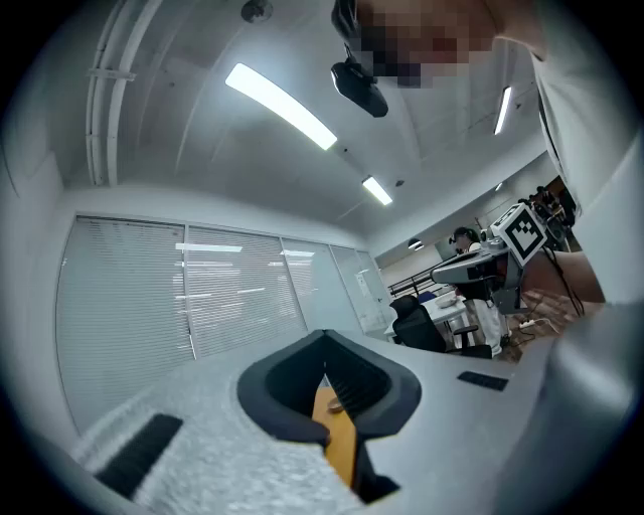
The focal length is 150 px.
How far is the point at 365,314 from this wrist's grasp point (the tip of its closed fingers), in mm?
2765

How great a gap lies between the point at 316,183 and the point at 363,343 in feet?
9.870

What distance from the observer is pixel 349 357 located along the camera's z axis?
78 mm

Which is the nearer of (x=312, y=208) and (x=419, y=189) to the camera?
(x=312, y=208)

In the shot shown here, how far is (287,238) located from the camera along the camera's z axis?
2039 mm

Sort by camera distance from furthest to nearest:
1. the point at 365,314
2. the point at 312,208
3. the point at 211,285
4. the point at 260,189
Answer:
the point at 312,208 → the point at 365,314 → the point at 260,189 → the point at 211,285

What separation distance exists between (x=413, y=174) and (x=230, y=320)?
456.3 cm

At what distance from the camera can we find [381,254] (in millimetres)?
4150

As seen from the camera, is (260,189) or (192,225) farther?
(260,189)

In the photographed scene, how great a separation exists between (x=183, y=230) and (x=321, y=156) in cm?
220.6

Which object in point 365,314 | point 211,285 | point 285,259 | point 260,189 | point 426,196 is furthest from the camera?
point 426,196

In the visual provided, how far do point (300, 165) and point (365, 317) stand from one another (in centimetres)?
282.5

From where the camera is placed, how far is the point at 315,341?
0.304 ft

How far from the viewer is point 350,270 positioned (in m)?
2.917

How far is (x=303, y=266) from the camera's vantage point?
2.024 meters

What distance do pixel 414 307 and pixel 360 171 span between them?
2.631 metres

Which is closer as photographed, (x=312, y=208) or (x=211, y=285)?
(x=211, y=285)

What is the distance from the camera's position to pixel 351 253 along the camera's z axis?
10.739 ft

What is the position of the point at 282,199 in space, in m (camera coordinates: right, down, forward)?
(-0.619, -0.920, 2.327)

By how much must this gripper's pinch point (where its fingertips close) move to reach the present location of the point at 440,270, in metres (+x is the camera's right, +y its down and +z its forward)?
(0.197, -0.030, 0.110)

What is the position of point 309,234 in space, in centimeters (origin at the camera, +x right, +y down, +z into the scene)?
(-18.1, -35.0, 243.1)

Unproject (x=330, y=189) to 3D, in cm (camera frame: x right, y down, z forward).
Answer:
(20.6, -137.7, 296.1)

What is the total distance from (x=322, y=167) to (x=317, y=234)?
1.200 m

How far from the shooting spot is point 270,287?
151.5 centimetres

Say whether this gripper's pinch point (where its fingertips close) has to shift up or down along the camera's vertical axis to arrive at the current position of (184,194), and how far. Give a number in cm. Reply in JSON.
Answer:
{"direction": "up", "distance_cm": 68.3}

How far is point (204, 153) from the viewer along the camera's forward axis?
1415 millimetres

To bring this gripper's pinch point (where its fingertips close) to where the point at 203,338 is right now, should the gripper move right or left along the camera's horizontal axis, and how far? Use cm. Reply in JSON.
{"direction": "left", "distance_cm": 86.8}
